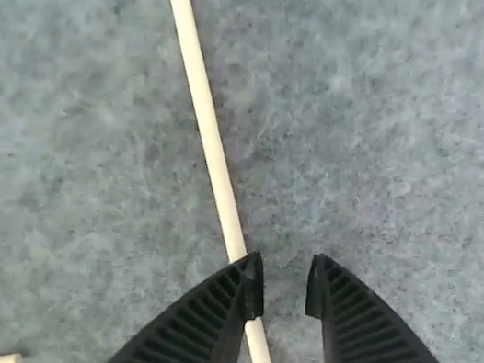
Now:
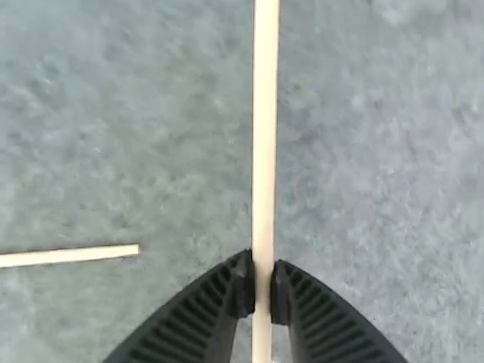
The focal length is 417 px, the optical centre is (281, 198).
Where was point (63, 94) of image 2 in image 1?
out of view
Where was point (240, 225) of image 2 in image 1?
hidden
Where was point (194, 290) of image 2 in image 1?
on the gripper
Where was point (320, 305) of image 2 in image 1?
on the gripper
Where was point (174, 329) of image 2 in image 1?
on the gripper
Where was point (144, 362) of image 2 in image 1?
on the gripper
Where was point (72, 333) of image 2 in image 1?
out of view
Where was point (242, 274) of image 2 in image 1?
on the gripper
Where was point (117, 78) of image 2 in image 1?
out of view
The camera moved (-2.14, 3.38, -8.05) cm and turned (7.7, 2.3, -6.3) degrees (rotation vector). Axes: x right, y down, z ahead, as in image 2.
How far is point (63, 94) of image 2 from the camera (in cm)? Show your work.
In image 1: out of view, so can't triangulate
Estimated depth ≈ 19.8 cm
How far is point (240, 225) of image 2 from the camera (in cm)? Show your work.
In image 1: hidden, so can't triangulate
Estimated depth ≈ 20.3 cm
